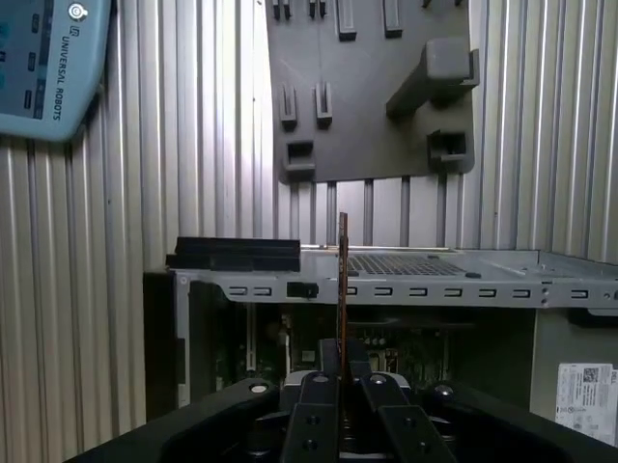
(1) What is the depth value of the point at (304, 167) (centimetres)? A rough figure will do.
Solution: 36 cm
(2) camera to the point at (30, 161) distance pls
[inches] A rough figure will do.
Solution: 16 in
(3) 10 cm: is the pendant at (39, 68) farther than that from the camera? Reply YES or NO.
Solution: YES
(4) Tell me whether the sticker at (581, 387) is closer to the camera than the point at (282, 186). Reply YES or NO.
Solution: YES
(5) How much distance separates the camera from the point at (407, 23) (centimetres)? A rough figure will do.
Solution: 38 cm
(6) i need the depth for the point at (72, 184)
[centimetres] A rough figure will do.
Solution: 40 cm
